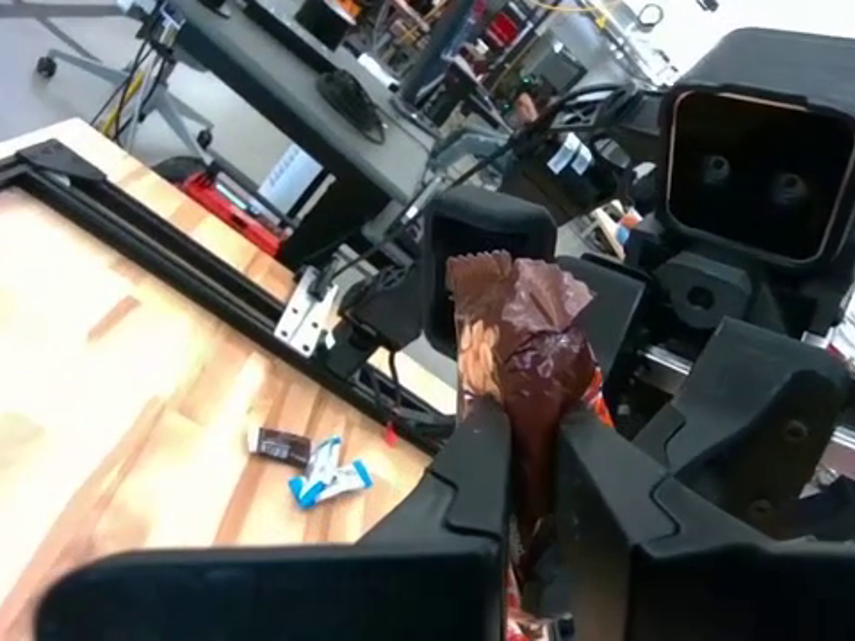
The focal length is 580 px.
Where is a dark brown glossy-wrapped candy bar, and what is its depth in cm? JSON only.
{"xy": [524, 364], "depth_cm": 10.0}
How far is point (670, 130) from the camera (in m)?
0.138
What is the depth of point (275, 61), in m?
0.913
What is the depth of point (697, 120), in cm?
13.2
